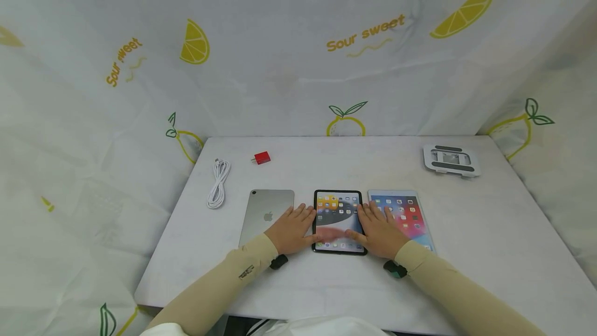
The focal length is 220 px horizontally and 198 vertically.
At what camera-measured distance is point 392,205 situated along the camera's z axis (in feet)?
1.936

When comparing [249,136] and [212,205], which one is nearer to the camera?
[212,205]

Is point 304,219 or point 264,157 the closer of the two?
point 304,219

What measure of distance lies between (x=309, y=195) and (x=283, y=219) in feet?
0.434

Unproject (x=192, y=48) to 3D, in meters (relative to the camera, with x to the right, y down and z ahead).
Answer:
(-0.240, -0.319, 0.523)

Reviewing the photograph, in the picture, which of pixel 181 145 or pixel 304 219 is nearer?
pixel 304 219

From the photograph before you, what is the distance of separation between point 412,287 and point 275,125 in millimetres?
610

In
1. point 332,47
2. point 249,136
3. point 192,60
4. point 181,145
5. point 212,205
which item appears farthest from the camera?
point 249,136

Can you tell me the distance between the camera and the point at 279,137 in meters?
0.782

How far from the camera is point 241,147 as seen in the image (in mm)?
776

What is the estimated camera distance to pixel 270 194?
64.9 centimetres

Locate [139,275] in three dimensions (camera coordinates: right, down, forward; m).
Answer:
(-0.376, 0.293, 0.536)

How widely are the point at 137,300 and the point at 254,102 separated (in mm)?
640

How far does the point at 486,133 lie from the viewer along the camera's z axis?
2.338 feet

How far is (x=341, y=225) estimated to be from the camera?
56.9cm

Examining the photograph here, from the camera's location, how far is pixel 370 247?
484 mm

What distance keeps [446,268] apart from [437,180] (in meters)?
0.312

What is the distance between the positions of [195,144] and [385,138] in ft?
2.245

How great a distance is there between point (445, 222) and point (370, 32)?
53.2 centimetres

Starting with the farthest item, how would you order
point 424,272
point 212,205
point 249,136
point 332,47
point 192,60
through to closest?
point 249,136
point 212,205
point 192,60
point 332,47
point 424,272

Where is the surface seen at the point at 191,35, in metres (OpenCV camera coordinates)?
(-0.233, -0.338, 0.501)

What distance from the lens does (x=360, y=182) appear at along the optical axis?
2.097ft

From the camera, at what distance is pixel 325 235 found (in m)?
0.555
